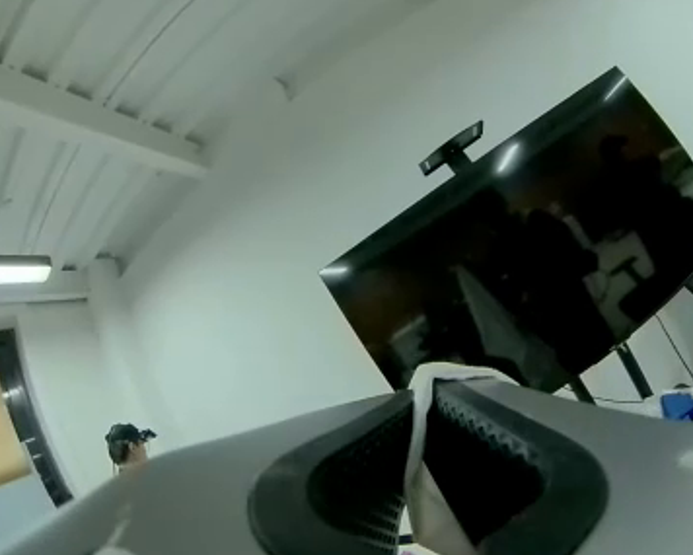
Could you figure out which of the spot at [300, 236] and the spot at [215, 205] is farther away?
the spot at [215, 205]
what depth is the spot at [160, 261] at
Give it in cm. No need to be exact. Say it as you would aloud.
two hundred centimetres
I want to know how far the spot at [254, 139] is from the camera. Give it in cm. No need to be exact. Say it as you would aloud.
one hundred sixty-two centimetres
